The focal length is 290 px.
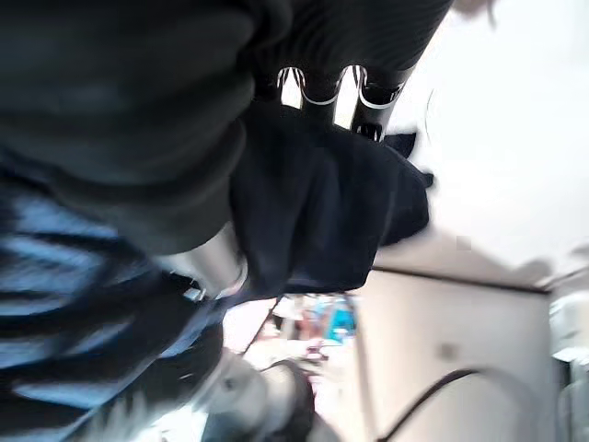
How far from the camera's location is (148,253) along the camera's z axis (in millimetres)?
81

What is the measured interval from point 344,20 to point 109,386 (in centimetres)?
13.1

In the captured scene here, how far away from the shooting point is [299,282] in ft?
0.438

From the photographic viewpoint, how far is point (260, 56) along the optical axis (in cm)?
9.0

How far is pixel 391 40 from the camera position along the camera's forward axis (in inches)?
3.30

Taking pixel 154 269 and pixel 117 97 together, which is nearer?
pixel 117 97

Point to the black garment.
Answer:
[322, 202]

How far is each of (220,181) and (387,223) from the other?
86mm

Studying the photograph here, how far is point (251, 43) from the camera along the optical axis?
62 mm

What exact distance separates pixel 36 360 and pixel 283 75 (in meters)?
0.131

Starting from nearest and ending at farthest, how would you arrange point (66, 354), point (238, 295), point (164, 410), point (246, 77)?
1. point (246, 77)
2. point (66, 354)
3. point (238, 295)
4. point (164, 410)

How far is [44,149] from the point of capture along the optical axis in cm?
5.2

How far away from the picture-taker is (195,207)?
0.241ft

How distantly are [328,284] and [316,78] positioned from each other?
91 mm

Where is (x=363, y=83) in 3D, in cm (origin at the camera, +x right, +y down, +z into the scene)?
(3.2, -5.7, 11.0)

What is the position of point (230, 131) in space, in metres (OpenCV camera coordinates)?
(-0.012, -0.025, 0.070)

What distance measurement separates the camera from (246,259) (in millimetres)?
116

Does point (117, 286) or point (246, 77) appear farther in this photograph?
point (117, 286)
